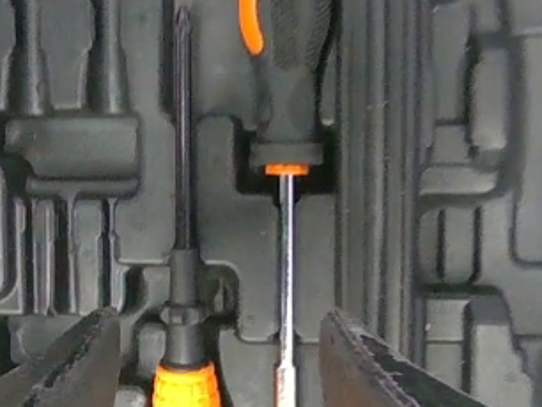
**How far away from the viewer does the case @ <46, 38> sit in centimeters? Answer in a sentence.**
The distance from the camera to the case @ <46, 38> comes out to 24.5 centimeters.

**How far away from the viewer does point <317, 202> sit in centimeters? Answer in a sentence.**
The distance from the camera to point <317, 202> comes out to 23.5 centimeters.

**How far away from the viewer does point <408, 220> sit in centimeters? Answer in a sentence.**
The distance from the camera to point <408, 220> comes out to 23.3 centimeters.

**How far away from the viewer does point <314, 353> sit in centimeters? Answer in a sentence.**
The distance from the camera to point <314, 353> comes out to 23.9 centimeters.

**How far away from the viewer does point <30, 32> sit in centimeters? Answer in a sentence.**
The distance from the camera to point <30, 32> comes out to 24.6 centimeters.

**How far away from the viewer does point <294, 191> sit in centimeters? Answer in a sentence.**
The distance from the camera to point <294, 191> comes out to 23.7 centimeters.

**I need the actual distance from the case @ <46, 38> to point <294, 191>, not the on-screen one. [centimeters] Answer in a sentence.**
A string stretched from the case @ <46, 38> to point <294, 191> would measure 10.4 centimeters.

